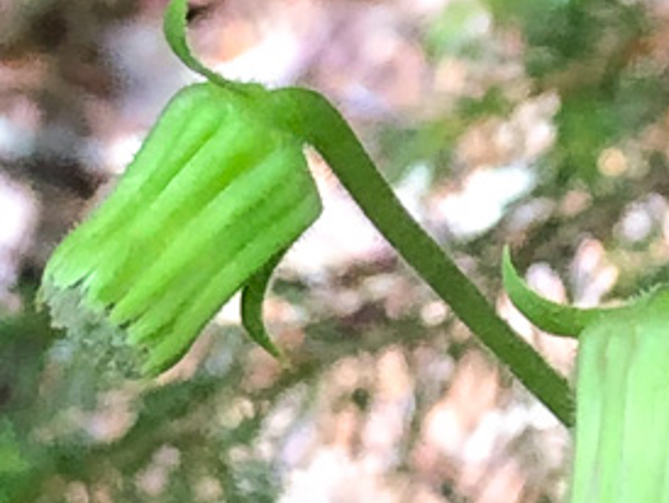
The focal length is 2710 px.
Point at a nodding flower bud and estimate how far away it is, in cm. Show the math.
Position in the image: (181, 230)
Endpoints: (84, 347), (272, 94)
Apparent size = sqrt((272 - 84)^2 + (347 - 94)^2) = 315 px
Physical size: about 1.2 cm
Distance from the camera = focal length * physical size / apparent size = 2710 * 1.2 / 315 = 10.3 cm
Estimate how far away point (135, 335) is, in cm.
10.0
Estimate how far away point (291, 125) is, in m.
0.102
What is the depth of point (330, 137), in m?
0.101
